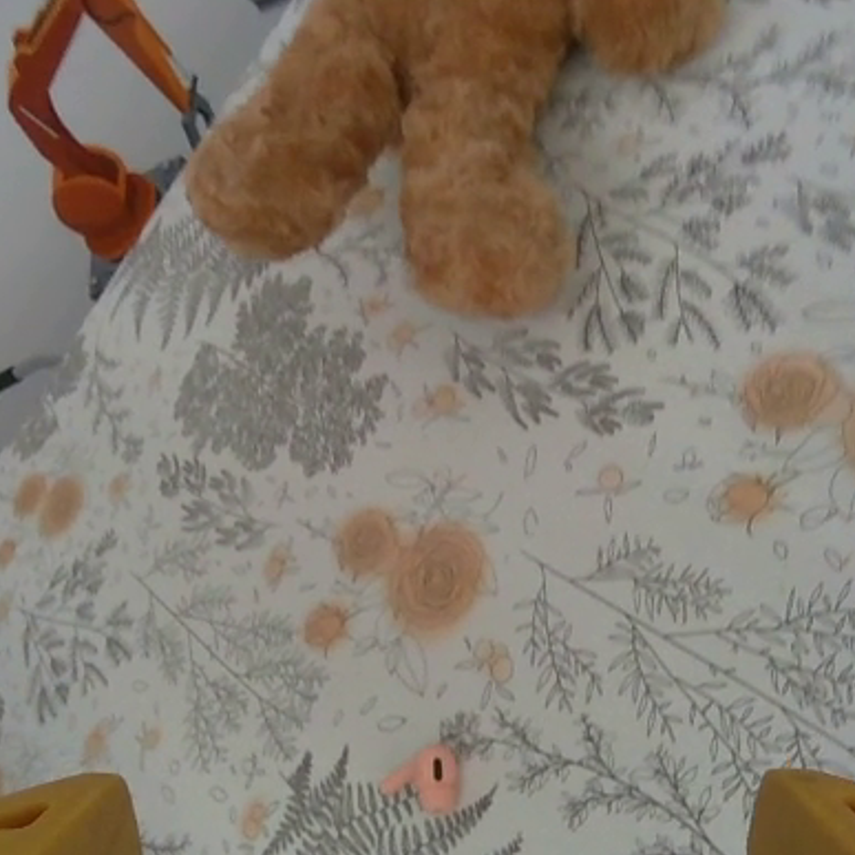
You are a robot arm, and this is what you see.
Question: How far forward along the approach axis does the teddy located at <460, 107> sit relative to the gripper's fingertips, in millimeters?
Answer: That'd be 300 millimeters.

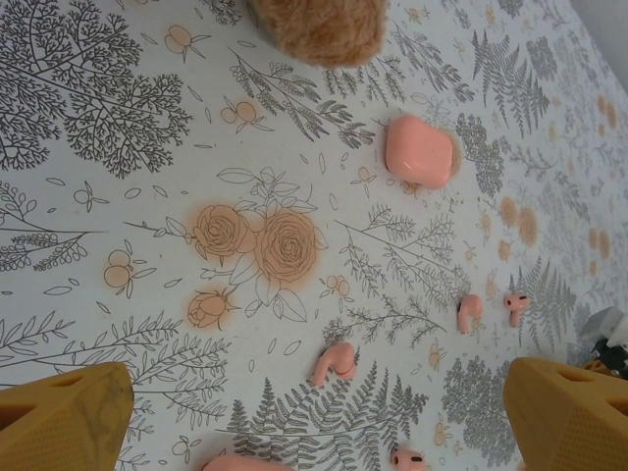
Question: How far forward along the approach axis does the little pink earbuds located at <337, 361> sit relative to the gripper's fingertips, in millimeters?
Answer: That'd be 103 millimeters.

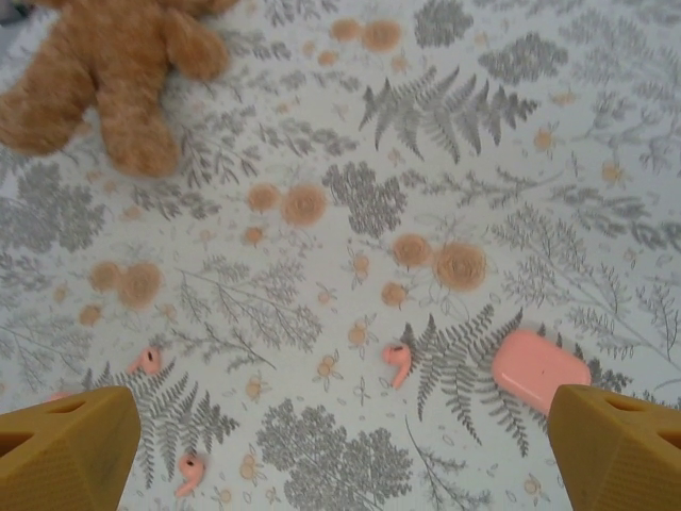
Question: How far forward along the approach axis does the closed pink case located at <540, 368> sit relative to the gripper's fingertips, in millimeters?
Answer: That'd be 148 millimeters.

